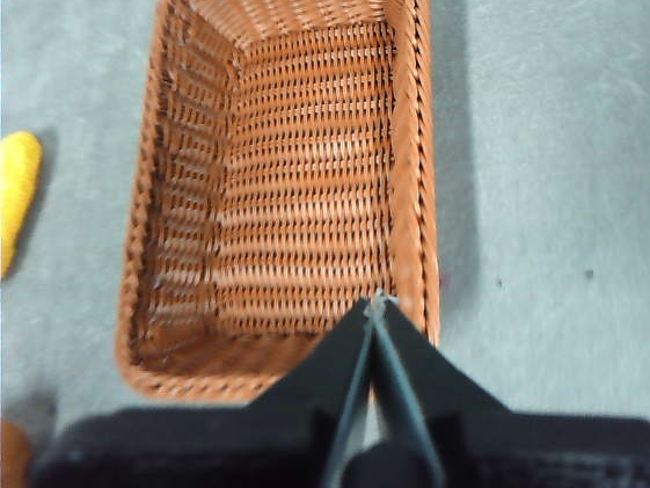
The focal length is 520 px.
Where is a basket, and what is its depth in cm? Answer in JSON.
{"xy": [284, 201], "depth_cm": 36.2}
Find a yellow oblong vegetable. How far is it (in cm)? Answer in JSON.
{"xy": [19, 146], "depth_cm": 41.8}
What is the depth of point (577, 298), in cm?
31.8
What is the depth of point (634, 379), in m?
0.30
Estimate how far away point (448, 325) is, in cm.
33.1
